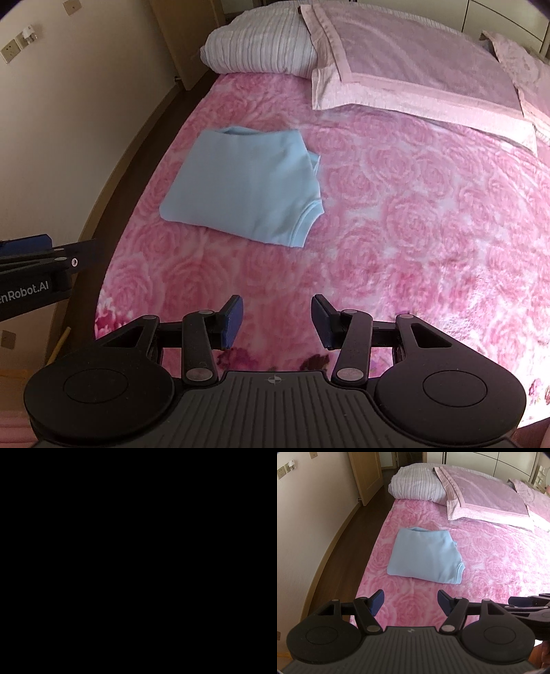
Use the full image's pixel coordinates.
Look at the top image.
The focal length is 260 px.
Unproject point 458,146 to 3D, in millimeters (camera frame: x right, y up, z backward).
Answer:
(464, 235, -499)

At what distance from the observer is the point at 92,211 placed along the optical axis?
3.724 feet

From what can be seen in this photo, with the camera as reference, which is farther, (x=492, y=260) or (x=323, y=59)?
(x=323, y=59)

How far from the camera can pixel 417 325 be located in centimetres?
7.9

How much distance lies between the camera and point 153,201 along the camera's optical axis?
1.589 feet

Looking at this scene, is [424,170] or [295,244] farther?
[424,170]

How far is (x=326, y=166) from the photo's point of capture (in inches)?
19.69

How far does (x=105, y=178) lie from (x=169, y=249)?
1144 mm

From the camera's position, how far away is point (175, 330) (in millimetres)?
85

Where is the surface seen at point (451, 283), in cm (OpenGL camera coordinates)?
(31.1, -7.9, -37.1)

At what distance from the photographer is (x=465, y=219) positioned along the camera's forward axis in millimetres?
424

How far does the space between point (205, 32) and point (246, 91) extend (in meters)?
1.611

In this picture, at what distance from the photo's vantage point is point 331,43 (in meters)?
0.481

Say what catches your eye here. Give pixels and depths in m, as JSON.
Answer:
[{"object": "pink rose-patterned bed", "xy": [413, 224], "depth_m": 0.430}, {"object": "light blue garment", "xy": [241, 187], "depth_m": 0.448}]

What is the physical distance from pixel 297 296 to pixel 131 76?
1.581 metres

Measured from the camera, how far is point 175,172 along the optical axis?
513 millimetres

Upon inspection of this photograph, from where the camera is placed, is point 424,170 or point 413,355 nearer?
point 413,355

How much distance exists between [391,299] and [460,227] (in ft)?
0.741
